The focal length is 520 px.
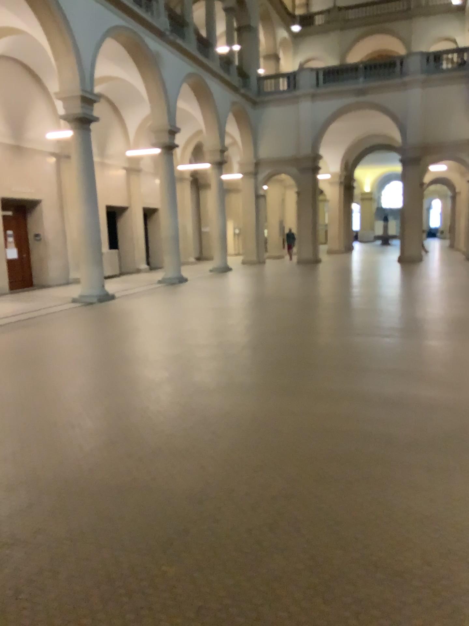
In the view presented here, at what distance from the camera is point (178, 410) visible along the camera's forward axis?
4.41m

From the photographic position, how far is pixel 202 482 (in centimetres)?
318

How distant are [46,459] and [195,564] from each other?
1.61 meters

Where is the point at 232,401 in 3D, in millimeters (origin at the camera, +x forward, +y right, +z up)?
(4617, -13, -849)

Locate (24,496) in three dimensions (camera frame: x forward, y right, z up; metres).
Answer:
(3.08, -1.25, -1.14)

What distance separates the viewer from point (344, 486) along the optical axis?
3.07 m

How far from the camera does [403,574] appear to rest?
2291 mm

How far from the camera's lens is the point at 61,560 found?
8.09 feet

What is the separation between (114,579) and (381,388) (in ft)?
10.4

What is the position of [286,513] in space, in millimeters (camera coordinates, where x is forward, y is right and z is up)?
(2803, 284, -1126)

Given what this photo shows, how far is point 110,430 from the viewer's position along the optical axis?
13.3 feet

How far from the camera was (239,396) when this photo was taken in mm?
4734

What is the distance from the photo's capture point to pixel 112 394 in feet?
15.9

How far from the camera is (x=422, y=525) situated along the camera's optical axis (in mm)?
2652

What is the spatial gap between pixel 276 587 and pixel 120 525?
931mm

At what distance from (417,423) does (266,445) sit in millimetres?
1230

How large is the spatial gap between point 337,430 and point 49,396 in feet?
8.77
